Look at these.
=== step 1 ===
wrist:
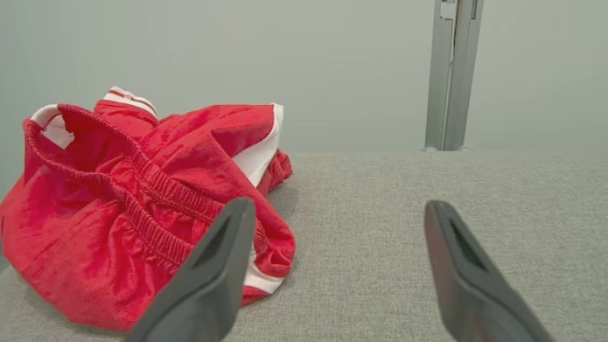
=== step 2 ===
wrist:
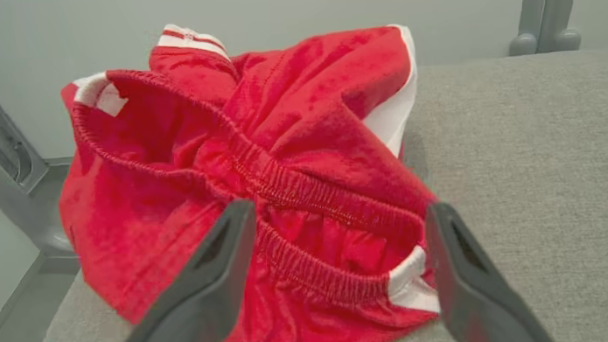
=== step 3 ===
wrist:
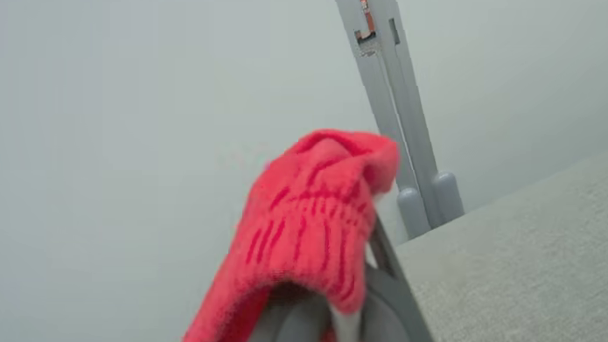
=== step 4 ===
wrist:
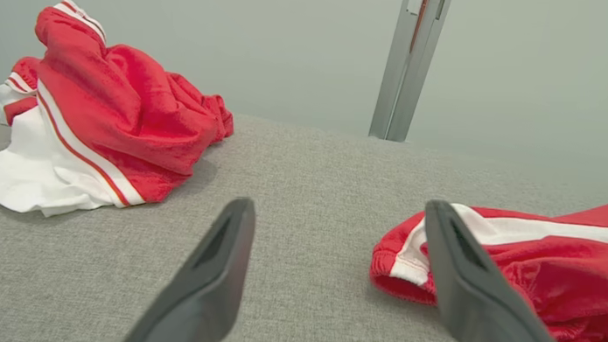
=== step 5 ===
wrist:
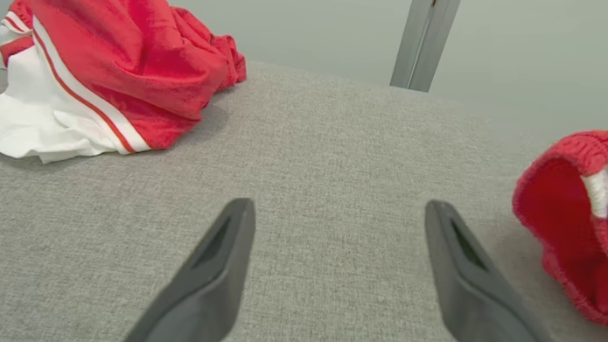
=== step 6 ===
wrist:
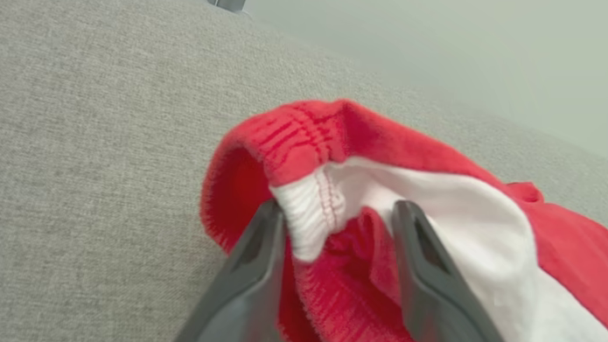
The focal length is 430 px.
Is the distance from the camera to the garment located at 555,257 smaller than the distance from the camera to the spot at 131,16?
Yes
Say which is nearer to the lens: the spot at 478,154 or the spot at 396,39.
The spot at 478,154
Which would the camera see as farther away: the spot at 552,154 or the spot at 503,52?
The spot at 503,52
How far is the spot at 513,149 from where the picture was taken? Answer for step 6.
About 15.8 in
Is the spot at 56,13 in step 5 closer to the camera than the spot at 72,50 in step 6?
No
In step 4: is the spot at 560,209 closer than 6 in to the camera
No
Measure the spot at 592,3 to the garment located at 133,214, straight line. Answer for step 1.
About 29.4 in
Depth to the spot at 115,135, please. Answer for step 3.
About 23.1 in
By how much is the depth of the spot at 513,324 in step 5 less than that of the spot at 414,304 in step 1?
7.6 in
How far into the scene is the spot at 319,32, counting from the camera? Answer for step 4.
About 28.9 in
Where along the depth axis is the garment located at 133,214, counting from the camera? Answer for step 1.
About 11.1 in
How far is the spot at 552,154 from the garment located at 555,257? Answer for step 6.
About 13.7 in
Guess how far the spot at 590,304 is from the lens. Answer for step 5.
About 7.9 in
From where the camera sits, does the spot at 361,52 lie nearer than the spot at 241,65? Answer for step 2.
Yes
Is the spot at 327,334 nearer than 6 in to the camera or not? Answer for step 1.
No
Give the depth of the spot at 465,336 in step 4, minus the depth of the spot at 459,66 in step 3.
-21.4 in
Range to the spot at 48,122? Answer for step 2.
About 34.5 in
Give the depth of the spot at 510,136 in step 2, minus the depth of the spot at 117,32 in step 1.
-19.1 in
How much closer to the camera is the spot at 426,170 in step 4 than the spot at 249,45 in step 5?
13.1 in
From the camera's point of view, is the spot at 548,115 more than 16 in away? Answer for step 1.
Yes
